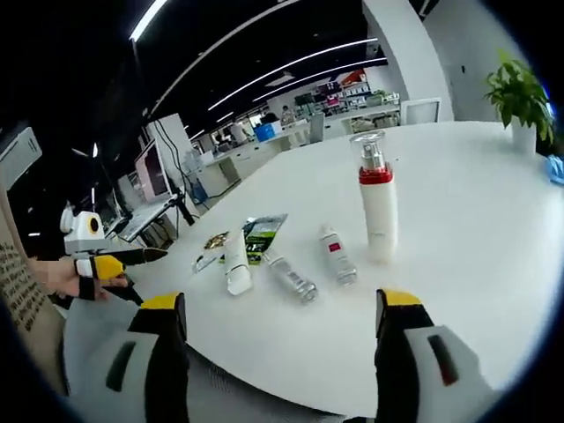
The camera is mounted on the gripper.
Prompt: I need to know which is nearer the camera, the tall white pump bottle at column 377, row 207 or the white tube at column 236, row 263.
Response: The tall white pump bottle is closer.

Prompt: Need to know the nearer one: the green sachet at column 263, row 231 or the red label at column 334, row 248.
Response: It looks like the red label is nearer.

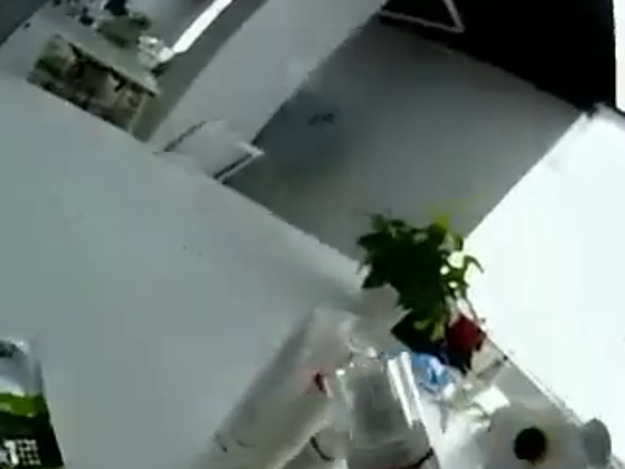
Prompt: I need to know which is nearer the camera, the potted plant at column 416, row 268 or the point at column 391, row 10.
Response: The potted plant at column 416, row 268 is closer.

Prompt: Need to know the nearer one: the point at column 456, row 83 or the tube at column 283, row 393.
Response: It looks like the tube at column 283, row 393 is nearer.

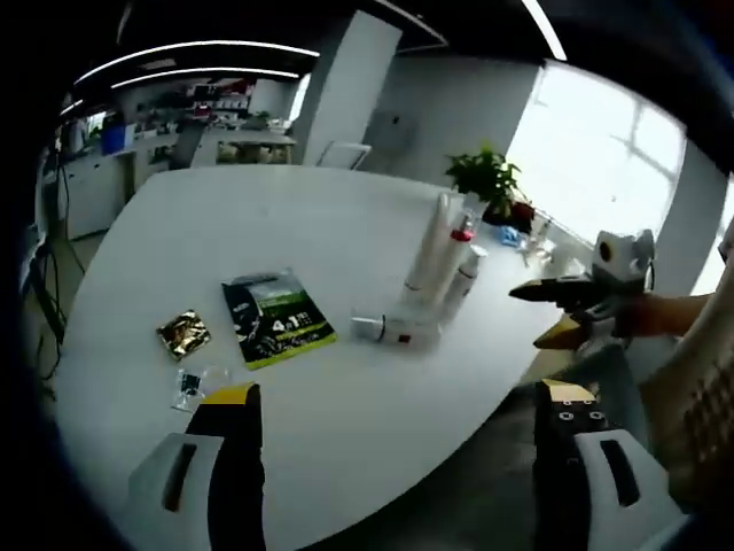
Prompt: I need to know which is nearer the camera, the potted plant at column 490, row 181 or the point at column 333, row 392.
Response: The point at column 333, row 392 is closer.

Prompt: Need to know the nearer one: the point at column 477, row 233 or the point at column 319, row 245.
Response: It looks like the point at column 319, row 245 is nearer.

